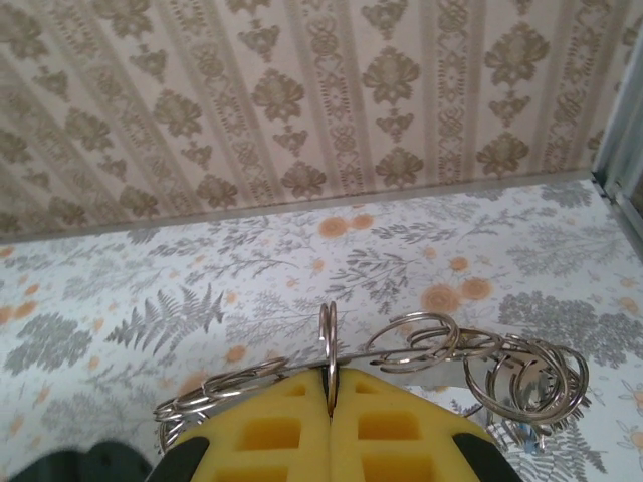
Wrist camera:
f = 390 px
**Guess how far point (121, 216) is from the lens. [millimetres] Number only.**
675

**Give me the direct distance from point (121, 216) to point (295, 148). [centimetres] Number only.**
34.7

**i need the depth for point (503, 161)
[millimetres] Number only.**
546

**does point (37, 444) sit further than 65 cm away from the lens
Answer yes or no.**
no

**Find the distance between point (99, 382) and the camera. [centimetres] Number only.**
45.2

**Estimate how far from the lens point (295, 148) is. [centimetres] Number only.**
55.2

